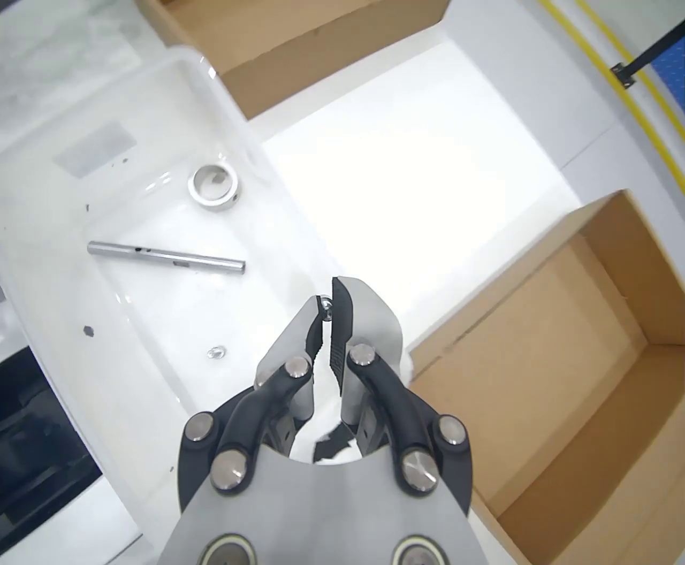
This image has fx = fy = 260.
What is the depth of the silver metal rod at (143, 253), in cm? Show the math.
True size ≈ 15.3 cm
Opposite edges: (87, 246), (244, 268)
Size in the image = √((244 − 87)² + (268 − 246)²) = 159 px
Depth = focal length × true size / size in the image = 260 × 15.3 / 159 = 25.0 cm
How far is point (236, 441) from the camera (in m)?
0.063
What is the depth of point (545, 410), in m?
0.275
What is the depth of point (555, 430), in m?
0.273
